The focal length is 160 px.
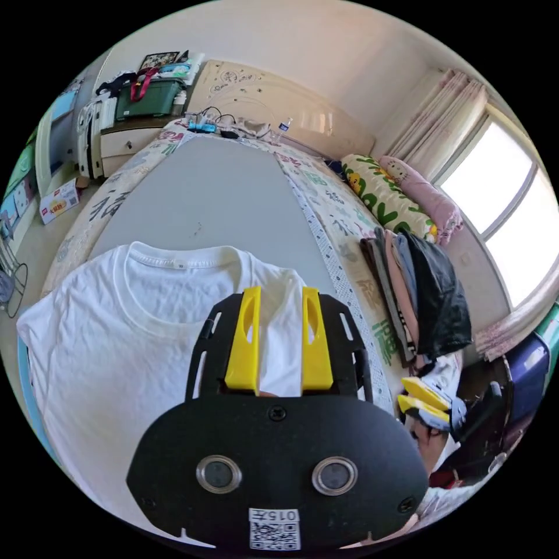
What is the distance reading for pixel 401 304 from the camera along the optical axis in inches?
15.82

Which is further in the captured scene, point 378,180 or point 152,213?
point 378,180

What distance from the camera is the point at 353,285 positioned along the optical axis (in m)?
0.419

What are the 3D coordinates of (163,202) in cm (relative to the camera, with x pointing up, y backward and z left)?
(19.5, -29.7, 28.0)

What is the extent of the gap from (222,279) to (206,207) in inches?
8.41

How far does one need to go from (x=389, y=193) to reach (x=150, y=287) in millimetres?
1455

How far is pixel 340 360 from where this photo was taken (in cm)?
6.8

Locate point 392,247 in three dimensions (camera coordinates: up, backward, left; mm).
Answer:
(127, -467, -371)

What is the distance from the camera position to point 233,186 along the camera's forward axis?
1.443 feet

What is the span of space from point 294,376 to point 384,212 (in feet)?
4.005

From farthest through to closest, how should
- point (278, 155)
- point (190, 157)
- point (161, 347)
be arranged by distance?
1. point (278, 155)
2. point (190, 157)
3. point (161, 347)

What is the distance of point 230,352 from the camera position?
73mm

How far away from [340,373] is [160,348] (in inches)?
8.49

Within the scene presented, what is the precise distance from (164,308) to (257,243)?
0.737 feet

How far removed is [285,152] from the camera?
1.036 meters

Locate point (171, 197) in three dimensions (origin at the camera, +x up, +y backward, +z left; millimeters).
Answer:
(215, -315, 272)

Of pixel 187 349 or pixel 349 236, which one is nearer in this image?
pixel 187 349

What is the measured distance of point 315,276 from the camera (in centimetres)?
36.7

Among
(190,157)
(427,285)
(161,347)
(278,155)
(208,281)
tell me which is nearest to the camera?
(161,347)

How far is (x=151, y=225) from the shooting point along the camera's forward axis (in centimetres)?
25.5

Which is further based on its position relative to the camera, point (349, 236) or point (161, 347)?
point (349, 236)

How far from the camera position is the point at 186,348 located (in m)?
0.185

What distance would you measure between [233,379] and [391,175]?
1750mm
